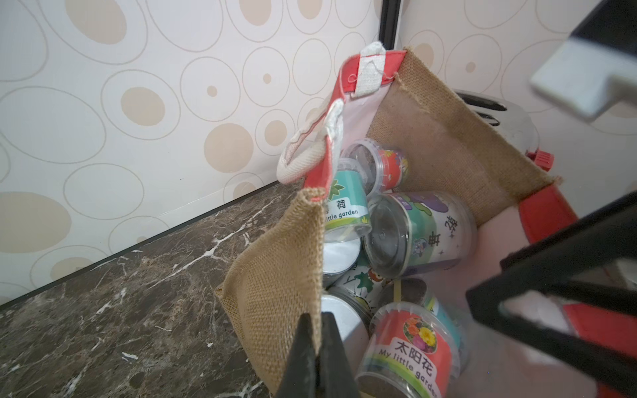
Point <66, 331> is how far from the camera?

31.8 cm

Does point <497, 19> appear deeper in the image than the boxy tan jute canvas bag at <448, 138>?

Yep

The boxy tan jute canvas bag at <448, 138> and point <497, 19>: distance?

35.9 cm

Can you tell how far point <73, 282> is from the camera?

37.4 cm

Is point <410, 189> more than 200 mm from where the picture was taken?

Yep

